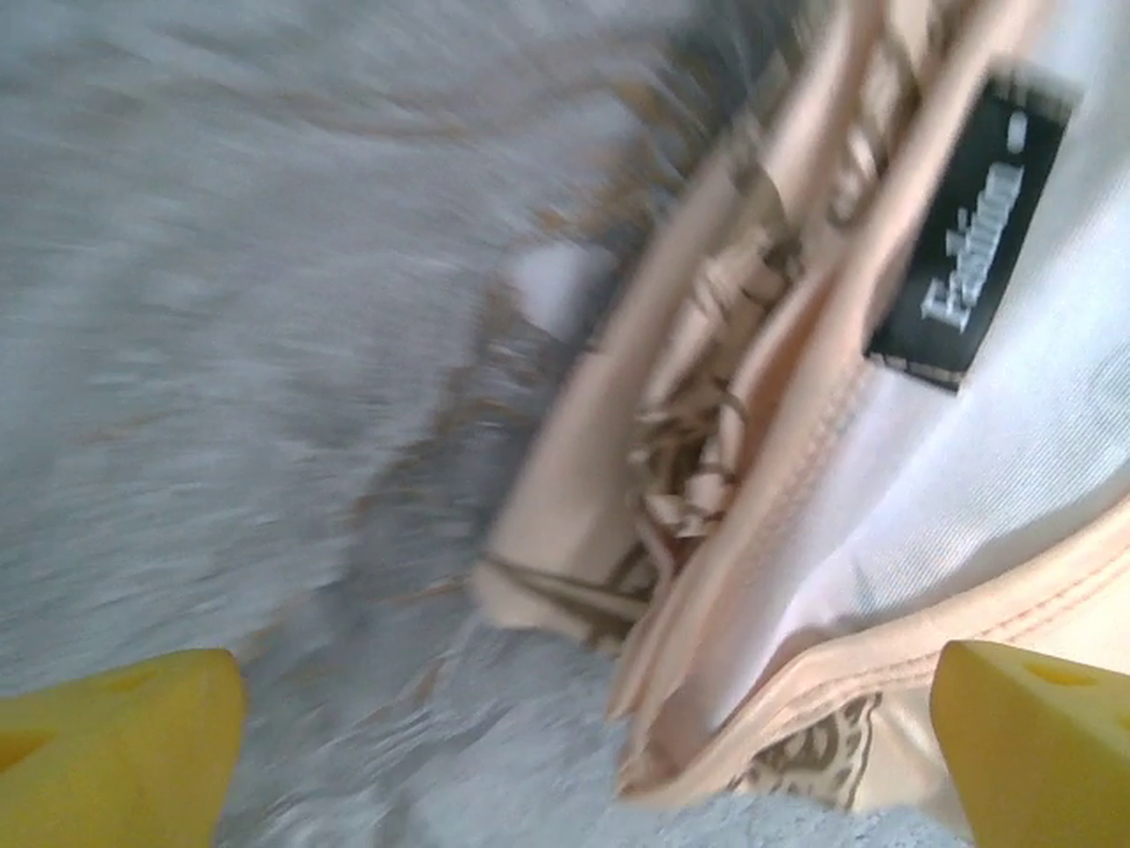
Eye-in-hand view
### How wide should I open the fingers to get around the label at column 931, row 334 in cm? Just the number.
1.6

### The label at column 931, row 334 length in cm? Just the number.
5.0

